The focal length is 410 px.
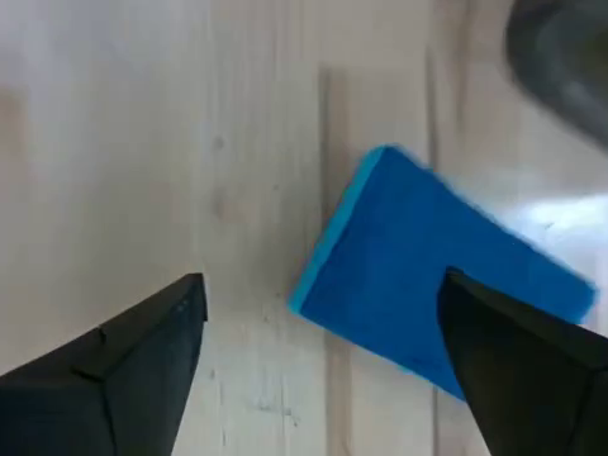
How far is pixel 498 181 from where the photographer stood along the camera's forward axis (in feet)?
0.578

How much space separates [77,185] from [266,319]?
0.250ft

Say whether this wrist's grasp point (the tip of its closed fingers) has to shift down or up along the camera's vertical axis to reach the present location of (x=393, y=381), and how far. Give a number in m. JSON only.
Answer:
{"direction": "down", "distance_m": 0.043}

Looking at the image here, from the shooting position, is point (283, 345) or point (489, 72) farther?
point (489, 72)

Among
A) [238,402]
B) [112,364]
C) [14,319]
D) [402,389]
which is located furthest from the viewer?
[402,389]

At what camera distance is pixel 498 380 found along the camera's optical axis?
81 mm

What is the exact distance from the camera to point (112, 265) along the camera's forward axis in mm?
130

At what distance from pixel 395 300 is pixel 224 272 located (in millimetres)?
59

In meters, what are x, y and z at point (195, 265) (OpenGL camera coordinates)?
(-0.037, -0.013, -0.139)

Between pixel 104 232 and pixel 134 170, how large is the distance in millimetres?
22

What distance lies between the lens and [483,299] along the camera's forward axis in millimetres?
87

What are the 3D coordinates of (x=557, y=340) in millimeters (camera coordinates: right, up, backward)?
(42, -19, -70)

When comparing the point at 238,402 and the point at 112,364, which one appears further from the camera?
the point at 238,402

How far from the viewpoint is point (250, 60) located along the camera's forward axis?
141 mm

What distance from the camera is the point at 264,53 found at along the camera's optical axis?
0.468ft

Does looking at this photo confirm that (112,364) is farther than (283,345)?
No

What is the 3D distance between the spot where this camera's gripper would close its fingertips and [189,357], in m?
0.039

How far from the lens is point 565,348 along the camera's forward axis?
67 mm

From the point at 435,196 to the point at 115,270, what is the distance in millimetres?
105

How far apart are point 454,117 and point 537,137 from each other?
43mm

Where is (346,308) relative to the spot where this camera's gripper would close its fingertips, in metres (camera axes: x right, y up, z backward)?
(0.007, -0.008, -0.027)

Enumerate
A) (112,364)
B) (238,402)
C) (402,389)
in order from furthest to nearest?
(402,389) > (238,402) > (112,364)

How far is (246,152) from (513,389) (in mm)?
104

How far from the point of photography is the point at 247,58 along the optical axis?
0.462 feet

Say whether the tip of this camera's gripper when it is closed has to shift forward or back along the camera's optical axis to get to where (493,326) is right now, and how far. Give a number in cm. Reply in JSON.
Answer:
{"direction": "back", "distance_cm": 2.7}

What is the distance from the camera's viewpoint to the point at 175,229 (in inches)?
5.35

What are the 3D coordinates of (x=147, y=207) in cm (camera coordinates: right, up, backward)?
(-5.1, 0.7, -13.3)
